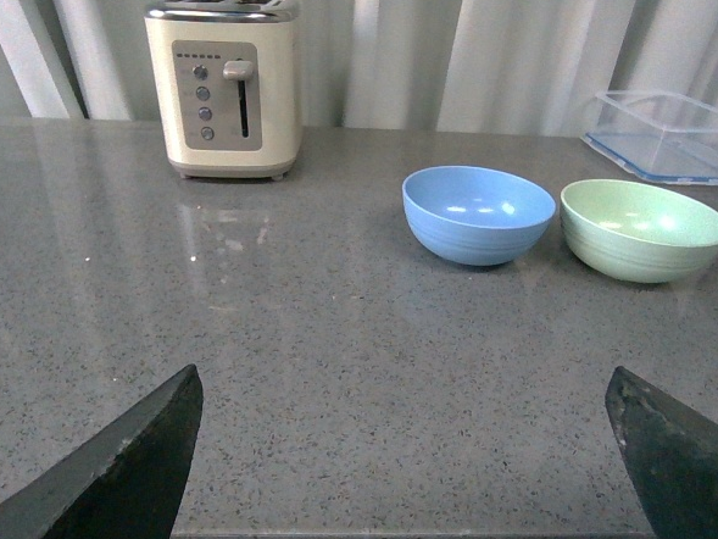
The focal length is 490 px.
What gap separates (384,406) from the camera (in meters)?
0.29

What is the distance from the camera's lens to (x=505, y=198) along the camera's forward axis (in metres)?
0.48

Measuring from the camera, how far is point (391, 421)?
27.8cm

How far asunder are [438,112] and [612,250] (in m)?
0.48

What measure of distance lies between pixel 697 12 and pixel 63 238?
883 mm

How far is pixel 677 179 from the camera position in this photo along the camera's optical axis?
0.65 meters

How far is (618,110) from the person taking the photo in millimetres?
710

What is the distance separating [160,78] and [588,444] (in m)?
0.50

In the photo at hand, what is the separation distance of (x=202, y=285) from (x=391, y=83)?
506mm

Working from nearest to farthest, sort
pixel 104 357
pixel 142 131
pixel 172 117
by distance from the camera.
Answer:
pixel 104 357, pixel 172 117, pixel 142 131

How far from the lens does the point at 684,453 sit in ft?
0.26

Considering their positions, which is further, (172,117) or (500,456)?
(172,117)

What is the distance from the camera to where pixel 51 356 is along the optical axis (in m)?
0.31

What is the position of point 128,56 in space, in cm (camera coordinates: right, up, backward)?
(-34.7, 32.0, -73.1)

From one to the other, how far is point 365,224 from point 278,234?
8.8 centimetres

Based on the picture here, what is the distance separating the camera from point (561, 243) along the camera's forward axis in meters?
0.48

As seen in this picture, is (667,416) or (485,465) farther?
(485,465)

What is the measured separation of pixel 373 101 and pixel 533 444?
2.038 ft

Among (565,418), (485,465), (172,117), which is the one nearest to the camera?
(485,465)

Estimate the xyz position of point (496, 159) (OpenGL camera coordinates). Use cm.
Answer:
(19.8, 15.9, -70.5)

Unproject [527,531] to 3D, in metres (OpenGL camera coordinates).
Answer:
(0.080, -0.124, -0.226)

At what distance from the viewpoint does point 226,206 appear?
52.2 centimetres

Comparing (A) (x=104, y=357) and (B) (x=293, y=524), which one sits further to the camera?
(A) (x=104, y=357)
